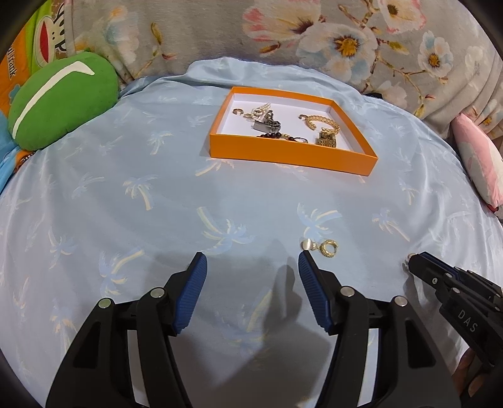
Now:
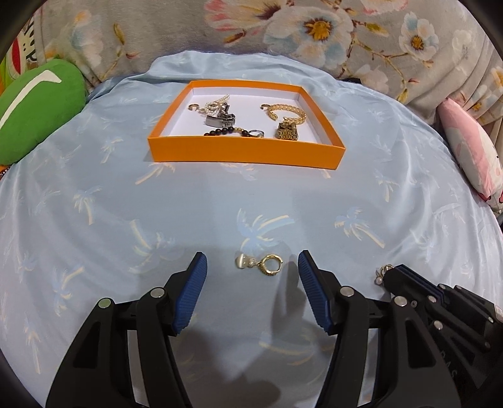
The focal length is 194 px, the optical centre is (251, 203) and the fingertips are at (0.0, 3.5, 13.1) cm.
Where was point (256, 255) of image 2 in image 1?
[317, 240]
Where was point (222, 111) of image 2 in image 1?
[268, 117]
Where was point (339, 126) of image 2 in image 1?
[368, 138]
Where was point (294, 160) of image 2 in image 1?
[335, 166]
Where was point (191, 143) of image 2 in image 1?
[249, 143]
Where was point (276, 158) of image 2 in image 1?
[321, 163]
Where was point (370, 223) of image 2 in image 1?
[398, 221]
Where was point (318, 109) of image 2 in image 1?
[351, 122]
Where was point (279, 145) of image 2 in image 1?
[324, 151]
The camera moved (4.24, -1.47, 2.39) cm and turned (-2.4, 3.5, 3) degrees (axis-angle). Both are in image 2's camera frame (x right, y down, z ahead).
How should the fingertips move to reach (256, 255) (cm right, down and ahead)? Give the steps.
Match in image 1: (317, 240)
Lens distortion: too large to triangulate
Depth ≈ 13.4 cm
Right of the camera = (x - centre x) * depth / focal length = (256 - 251) * 13.4 / 194 = 0.3 cm
Down from the camera = (y - centre y) * depth / focal length = (255 - 203) * 13.4 / 194 = 3.6 cm
From the fingertips = (right, down, depth) - fingertips = (0.3, 3.6, 13.4) - (0.0, 3.5, 13.1) = (0.3, 0.1, 0.3) cm
Is that point where the fingertips would close? yes
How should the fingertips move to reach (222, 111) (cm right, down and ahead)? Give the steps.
Match in image 1: (268, 117)
Lens distortion: too large to triangulate
Depth ≈ 24.2 cm
Right of the camera ≈ -4.0 cm
Down from the camera ≈ -12.7 cm
From the fingertips = (right, down, depth) - fingertips = (-4.0, -12.7, 24.2) - (0.0, 3.5, 13.1) = (-4.0, -16.2, 11.1) cm
Is that point where the fingertips would close? no
